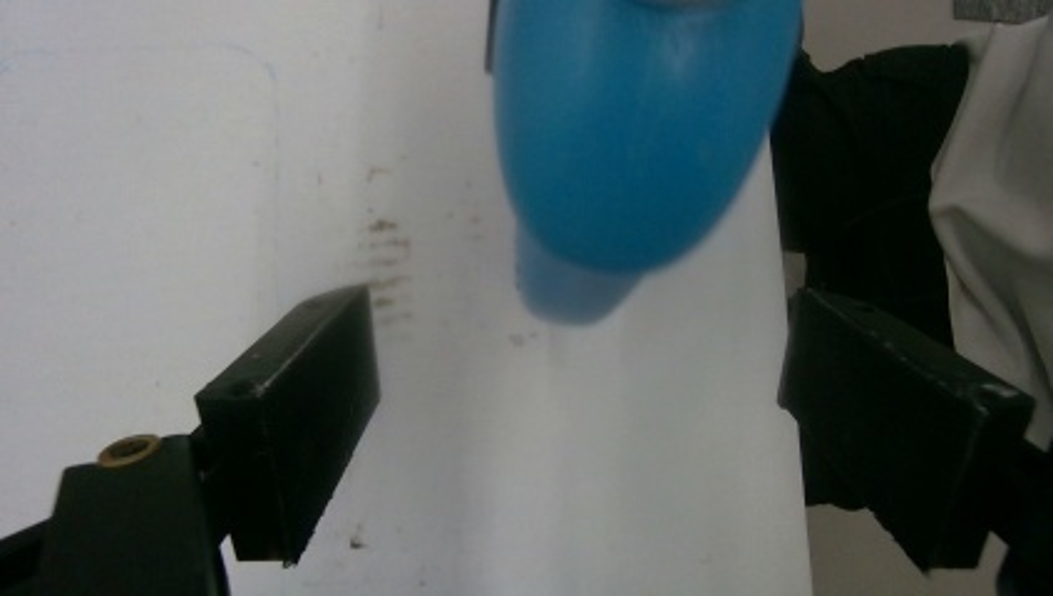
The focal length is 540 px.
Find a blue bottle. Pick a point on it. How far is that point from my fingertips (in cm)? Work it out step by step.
Where the fingertips would meet: pixel (575, 329), depth: about 11.2 cm
Blue bottle: pixel (637, 80), depth: about 7.9 cm
Forward = object depth - fingertip depth = 7.9 - 11.2 = -3.3 cm
Right of the fingertips: about 0.6 cm
Down from the fingertips: about -3.9 cm
Total distance = sqrt(forward^2 + right^2 + down^2) = sqrt((-3.3)^2 + 0.6^2 + (-3.9)^2) = 5.1 cm
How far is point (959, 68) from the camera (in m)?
0.445
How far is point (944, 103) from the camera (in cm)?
43.8
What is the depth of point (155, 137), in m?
0.320
